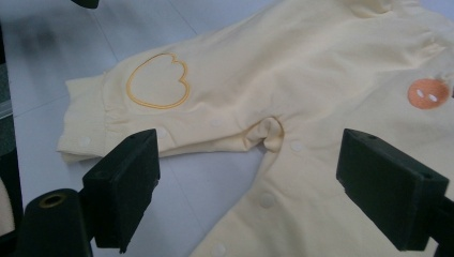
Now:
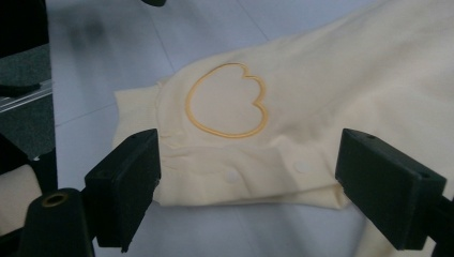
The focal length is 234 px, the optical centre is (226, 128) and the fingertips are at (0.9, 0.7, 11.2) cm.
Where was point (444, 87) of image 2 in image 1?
[323, 59]
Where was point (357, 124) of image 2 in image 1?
[260, 90]
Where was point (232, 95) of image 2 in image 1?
[163, 76]
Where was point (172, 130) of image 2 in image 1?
[114, 105]
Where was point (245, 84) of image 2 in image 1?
[173, 67]
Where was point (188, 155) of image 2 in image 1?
[128, 122]
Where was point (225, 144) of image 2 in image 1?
[158, 112]
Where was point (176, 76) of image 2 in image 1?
[118, 66]
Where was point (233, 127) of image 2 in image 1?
[164, 100]
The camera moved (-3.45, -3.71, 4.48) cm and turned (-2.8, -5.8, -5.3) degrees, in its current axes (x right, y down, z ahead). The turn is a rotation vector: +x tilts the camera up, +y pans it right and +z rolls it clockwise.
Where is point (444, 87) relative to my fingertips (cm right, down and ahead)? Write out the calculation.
Match in image 1: (323, 59)
Lens distortion: small
With the camera's turn undone = (323, 59) rotated by (2.8, 5.8, 5.3) degrees = (361, 54)
Disparity in x = 361 - 444 = -83 px
Pixels from centre = 361 - 226 = 135 px
Depth = (focal length · move right - pixels from centre · move ahead) / disparity = (234 · (-3.45) - 135 · 4.48) / (-83) = (-807.3 - 604.8) / (-83) = -1412.1 / (-83) = 17.0 cm
Right of the camera ≈ 16.0 cm
Down from the camera ≈ -3.0 cm
From the fingertips = (right, down, depth) - fingertips = (16.0, -3.0, 17.0) - (0.9, 0.7, 11.2) = (15.1, -3.7, 5.8) cm
If I closed now, would that point be between the fingertips? no
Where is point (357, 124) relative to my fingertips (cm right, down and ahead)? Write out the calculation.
Match in image 1: (260, 90)
Lens distortion: small
With the camera's turn undone = (260, 90) rotated by (2.8, 5.8, 5.3) degrees = (289, 82)
Disparity in x = 289 - 357 = -68 px
Pixels from centre = 289 - 226 = 63 px
Depth = (focal length · move right - pixels from centre · move ahead) / disparity = (234 · (-3.45) - 63 · 4.48) / (-68) = (-807.3 - 282.24) / (-68) = -1089.54 / (-68) = 16.0 cm
Right of the camera = (x - centre x) · depth / focal length = (357 - 226) · 16.0 / 234 = 9.0 cm
Down from the camera = (y - centre y) · depth / focal length = (124 - 128) · 16.0 / 234 = -0.3 cm
From the fingertips = (right, down, depth) - fingertips = (9.0, -0.3, 16.0) - (0.9, 0.7, 11.2) = (8.1, -1.0, 4.8) cm
If I closed now, would that point be between the fingertips? no
